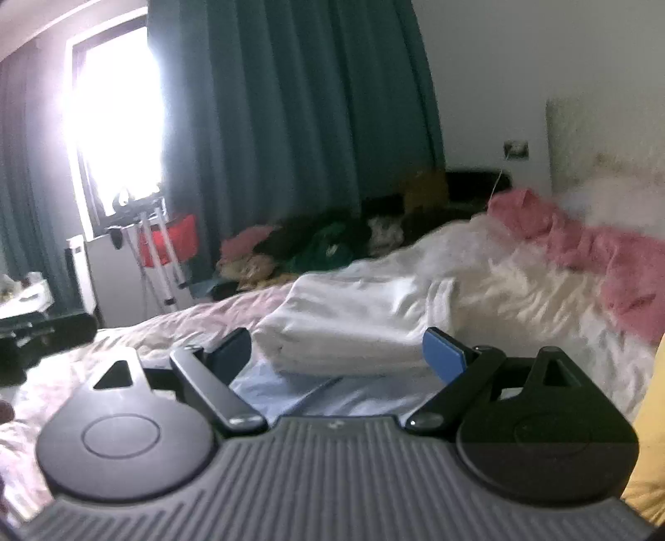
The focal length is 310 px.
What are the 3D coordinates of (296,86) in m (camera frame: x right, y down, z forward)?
(-0.230, -0.970, 1.476)

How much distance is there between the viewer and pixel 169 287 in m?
1.19

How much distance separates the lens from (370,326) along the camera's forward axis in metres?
0.47

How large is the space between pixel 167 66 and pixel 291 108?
80.1 cm

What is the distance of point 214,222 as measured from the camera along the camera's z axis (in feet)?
5.09

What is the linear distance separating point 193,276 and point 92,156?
1123 millimetres

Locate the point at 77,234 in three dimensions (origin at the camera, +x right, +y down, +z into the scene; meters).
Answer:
(-1.719, -0.201, 1.482)

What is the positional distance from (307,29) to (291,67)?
28.1 centimetres

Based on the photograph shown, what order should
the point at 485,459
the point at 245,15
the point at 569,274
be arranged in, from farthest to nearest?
the point at 245,15, the point at 569,274, the point at 485,459

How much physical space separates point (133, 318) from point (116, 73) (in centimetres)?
161.6

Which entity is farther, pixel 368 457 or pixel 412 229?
pixel 412 229

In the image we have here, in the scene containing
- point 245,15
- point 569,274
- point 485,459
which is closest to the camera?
point 485,459

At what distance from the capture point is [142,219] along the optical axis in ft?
3.54

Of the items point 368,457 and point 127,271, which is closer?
point 368,457

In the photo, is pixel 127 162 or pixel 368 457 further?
pixel 127 162

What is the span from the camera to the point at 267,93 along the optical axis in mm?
1456

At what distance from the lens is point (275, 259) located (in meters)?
1.44

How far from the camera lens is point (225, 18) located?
50.27 inches

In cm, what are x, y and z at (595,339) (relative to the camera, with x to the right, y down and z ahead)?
(43.0, 12.5, 37.2)

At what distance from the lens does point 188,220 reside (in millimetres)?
1349

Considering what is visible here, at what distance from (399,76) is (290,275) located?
51.84 inches

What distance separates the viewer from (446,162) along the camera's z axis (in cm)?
172.9

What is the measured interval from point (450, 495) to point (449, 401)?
0.096ft
